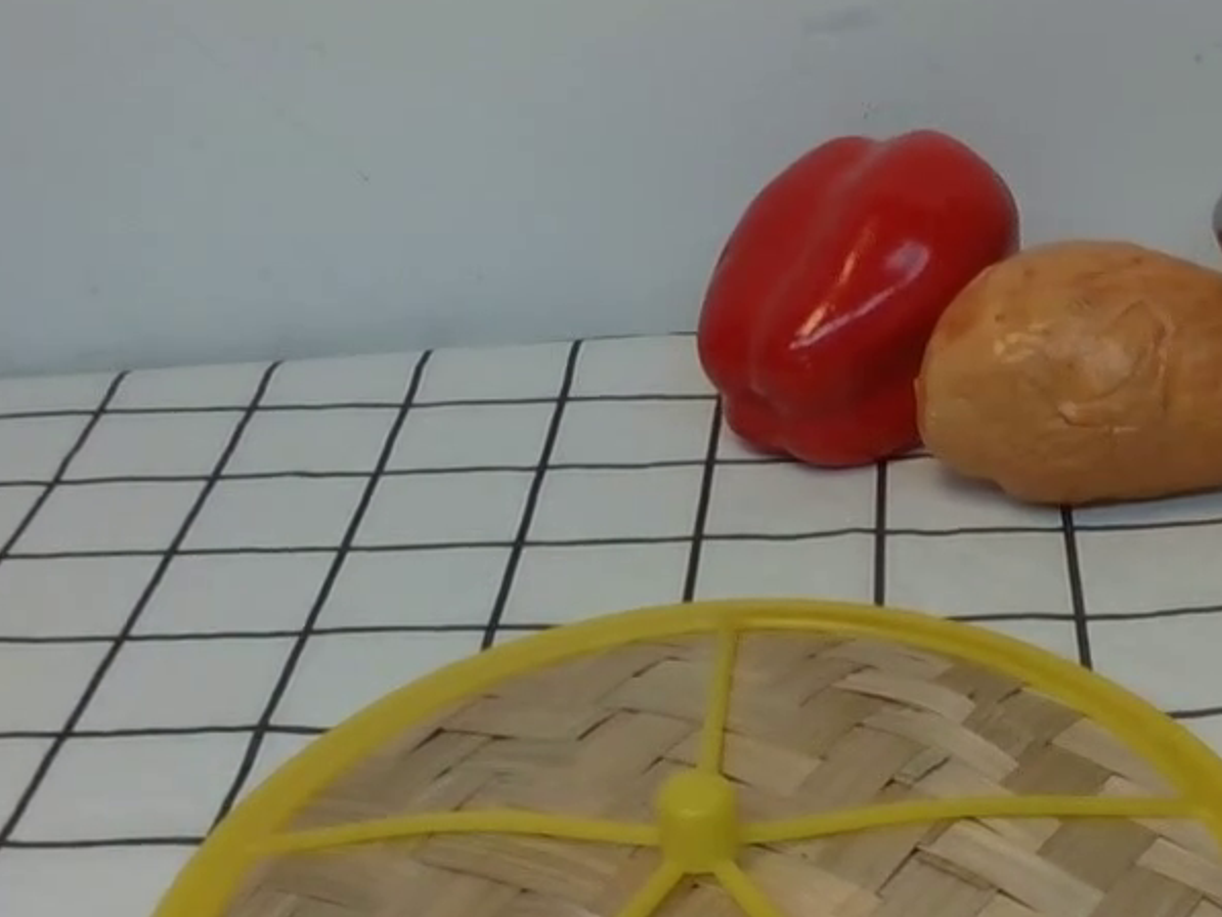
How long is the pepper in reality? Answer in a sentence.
The longest visible dimension of the pepper is 9.0 cm.

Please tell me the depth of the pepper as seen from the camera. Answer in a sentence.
The range from the camera to the pepper is 45.5 cm.

